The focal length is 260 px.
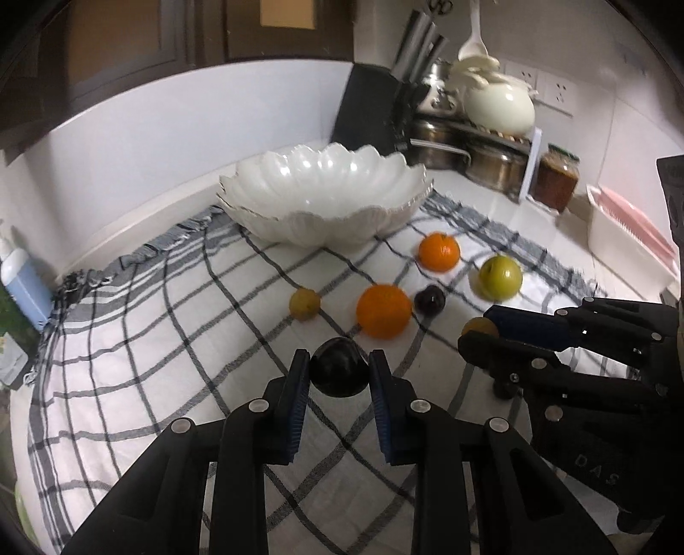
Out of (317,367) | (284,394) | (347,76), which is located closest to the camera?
(284,394)

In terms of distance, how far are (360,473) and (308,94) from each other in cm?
59.3

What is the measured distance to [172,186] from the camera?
338mm

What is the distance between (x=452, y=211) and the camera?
38.0 centimetres

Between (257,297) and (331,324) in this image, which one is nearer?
(331,324)

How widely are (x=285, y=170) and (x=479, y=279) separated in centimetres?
34.5

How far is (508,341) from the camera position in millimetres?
103

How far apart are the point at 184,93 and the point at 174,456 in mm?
447

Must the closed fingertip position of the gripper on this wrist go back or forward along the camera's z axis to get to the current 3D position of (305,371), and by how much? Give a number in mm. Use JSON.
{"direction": "back", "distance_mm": 24}

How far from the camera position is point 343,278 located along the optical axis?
0.268 metres

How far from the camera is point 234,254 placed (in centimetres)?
30.3

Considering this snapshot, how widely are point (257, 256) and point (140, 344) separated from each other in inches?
6.63

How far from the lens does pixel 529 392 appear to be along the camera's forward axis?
0.258 ft

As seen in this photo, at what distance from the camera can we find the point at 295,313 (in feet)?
0.727

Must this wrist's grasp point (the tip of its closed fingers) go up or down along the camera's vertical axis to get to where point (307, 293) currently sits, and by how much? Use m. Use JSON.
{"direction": "up", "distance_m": 0.032}

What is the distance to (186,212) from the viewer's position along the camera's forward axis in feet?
1.192

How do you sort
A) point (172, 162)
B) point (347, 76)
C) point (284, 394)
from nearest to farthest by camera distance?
point (284, 394) < point (172, 162) < point (347, 76)

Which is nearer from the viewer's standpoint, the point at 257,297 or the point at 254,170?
the point at 257,297

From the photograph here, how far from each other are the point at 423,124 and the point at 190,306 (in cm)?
54.9

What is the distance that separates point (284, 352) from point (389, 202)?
10.45 inches

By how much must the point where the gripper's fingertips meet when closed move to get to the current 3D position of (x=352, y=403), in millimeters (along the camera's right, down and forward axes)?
(10, 45, 44)

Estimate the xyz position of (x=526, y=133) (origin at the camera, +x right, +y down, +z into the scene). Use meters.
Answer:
(0.383, -0.322, 0.362)

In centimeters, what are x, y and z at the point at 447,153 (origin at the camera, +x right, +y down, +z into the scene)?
(24.7, -31.3, 50.3)

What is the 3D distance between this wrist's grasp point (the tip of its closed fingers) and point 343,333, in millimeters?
89

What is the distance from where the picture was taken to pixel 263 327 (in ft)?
0.735

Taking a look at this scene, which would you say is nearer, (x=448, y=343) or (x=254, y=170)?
(x=448, y=343)

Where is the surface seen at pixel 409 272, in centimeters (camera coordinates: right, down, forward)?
(7.5, -2.0, 27.3)
